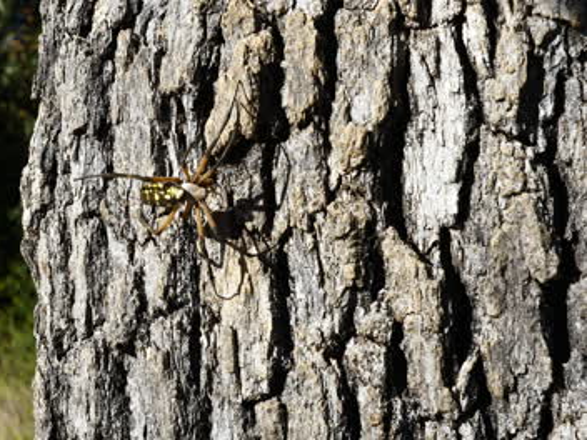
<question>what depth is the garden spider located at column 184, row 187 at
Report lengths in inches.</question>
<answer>17.3 in</answer>
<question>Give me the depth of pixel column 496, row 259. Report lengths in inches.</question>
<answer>16.4 in</answer>
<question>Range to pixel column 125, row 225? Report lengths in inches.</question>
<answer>17.9 in</answer>
